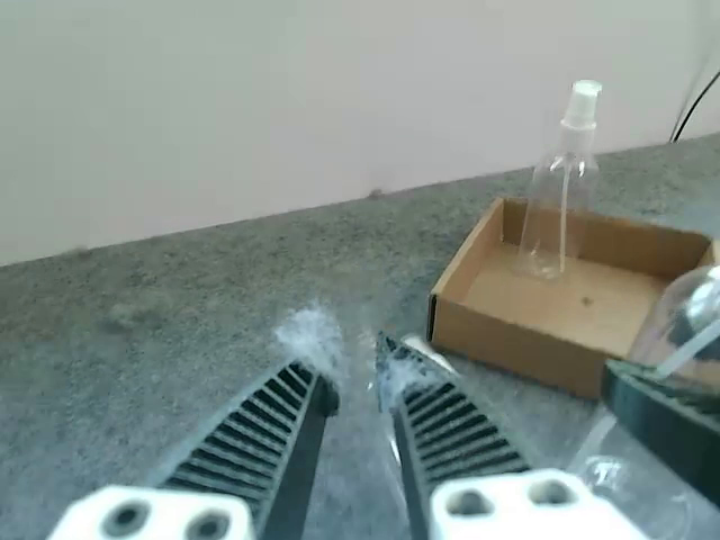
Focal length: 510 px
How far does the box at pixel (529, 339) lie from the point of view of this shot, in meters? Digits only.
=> 0.280
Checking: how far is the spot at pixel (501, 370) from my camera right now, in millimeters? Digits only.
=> 307
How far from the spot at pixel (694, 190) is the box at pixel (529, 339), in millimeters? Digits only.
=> 347
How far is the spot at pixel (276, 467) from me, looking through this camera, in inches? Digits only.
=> 3.5
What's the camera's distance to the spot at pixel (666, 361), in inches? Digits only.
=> 5.0
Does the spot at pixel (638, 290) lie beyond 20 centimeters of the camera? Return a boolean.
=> True
